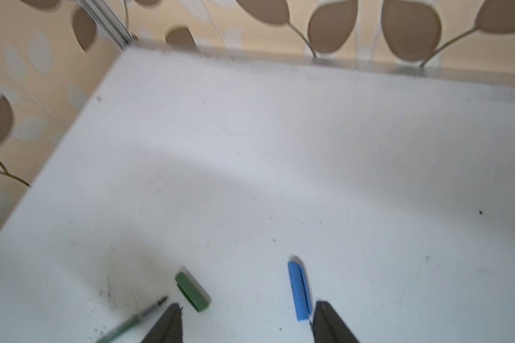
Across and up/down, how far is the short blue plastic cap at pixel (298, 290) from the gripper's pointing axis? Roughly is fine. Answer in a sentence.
The gripper should go 6 centimeters right and 14 centimeters down.
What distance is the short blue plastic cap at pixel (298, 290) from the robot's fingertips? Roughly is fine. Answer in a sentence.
I estimate 20 centimeters.
